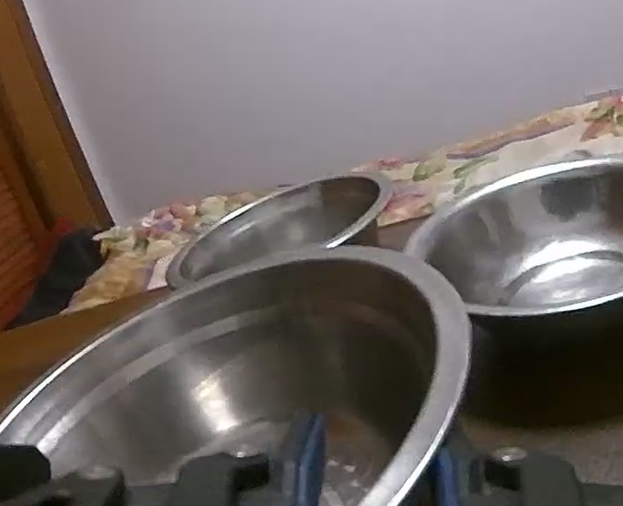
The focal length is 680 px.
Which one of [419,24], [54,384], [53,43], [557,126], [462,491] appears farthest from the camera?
[53,43]

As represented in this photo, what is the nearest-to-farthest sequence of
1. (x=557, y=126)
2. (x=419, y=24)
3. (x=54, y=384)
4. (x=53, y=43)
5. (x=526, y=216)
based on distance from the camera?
(x=54, y=384) < (x=526, y=216) < (x=557, y=126) < (x=419, y=24) < (x=53, y=43)

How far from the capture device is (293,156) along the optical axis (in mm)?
2219

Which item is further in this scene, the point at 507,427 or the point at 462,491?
the point at 507,427

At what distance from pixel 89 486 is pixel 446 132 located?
2.071 metres

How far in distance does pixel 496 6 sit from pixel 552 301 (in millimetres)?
1831

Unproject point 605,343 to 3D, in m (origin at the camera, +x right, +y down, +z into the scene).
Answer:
(0.107, 0.033, 0.227)

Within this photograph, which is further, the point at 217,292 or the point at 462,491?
the point at 217,292

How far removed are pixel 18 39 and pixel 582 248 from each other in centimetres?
230.5

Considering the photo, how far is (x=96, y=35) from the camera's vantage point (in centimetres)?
220.2

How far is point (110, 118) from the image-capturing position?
232.2 centimetres

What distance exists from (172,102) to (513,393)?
2.162 m

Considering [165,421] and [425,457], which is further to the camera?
[165,421]

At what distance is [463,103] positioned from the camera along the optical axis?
2.016 meters

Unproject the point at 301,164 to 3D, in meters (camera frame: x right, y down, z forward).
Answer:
(-0.035, -0.294, 2.225)

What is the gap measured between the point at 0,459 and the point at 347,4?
1.988m

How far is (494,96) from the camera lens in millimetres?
1983

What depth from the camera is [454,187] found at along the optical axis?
1.188m

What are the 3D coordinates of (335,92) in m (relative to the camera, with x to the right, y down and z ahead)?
(0.073, -0.511, 2.092)

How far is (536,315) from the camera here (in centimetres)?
19.6

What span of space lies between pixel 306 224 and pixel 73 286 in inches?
40.64

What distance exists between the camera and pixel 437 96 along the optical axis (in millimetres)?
2025

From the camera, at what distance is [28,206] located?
138.9 cm
